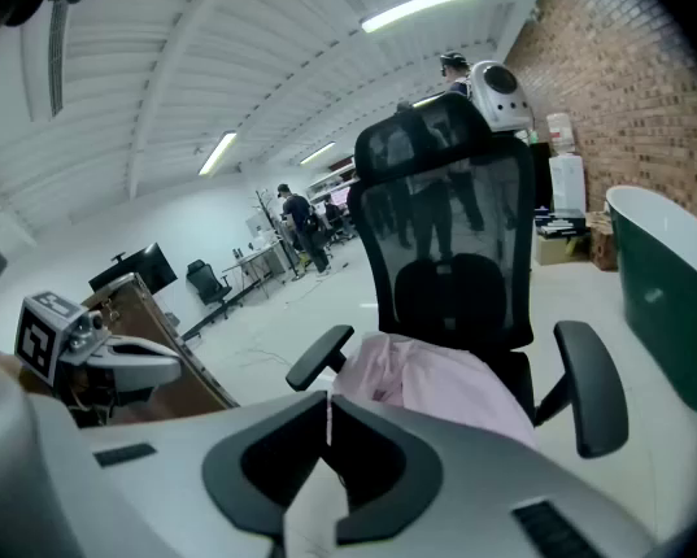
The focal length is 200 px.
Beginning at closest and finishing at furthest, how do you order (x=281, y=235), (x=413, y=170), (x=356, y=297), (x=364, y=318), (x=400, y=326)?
1. (x=413, y=170)
2. (x=400, y=326)
3. (x=364, y=318)
4. (x=356, y=297)
5. (x=281, y=235)

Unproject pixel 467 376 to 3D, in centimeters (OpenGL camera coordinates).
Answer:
(29.0, -22.8, -40.5)

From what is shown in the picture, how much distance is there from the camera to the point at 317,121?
139.36 inches

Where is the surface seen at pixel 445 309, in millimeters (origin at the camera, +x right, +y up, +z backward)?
(276, -83, -527)

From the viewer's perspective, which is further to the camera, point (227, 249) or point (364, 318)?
point (227, 249)

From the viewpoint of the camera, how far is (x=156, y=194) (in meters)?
2.498

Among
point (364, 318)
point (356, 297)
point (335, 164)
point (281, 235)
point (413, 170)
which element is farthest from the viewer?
point (335, 164)

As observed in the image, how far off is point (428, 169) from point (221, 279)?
13.698ft

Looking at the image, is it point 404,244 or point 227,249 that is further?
point 227,249

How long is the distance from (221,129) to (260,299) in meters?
2.987

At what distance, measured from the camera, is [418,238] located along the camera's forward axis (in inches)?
20.56

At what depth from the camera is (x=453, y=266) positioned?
48.6 cm

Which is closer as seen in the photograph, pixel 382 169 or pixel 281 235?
pixel 382 169

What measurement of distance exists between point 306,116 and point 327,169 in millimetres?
1997

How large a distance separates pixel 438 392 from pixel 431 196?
0.476 meters

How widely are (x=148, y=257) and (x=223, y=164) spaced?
2.694 m

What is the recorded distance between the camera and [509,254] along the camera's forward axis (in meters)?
0.398

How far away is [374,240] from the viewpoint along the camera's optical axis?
23.67 inches

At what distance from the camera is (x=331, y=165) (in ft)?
17.459

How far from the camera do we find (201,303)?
122.36 inches

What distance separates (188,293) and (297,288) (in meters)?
2.123

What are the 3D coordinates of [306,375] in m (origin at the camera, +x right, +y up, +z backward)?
(-0.094, -0.225, -0.418)

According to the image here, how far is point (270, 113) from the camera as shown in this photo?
2497 millimetres
